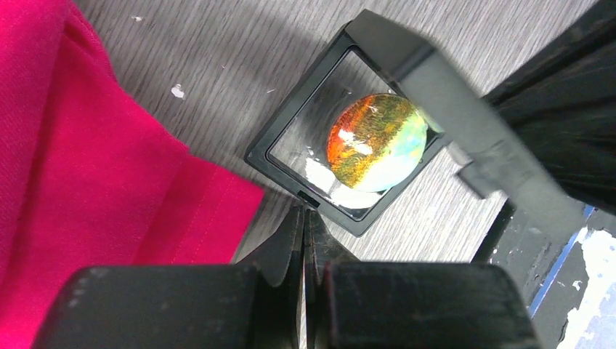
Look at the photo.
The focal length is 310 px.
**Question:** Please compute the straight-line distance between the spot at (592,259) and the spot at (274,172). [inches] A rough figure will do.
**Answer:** approximately 10 in

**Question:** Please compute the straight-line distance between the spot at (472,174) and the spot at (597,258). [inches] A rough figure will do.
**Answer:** approximately 9 in

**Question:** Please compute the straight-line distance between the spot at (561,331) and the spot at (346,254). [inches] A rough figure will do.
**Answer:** approximately 10 in

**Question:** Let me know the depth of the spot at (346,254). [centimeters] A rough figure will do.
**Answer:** approximately 9 cm

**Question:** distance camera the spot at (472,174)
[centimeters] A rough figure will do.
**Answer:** approximately 7 cm

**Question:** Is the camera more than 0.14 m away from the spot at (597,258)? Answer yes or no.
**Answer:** yes

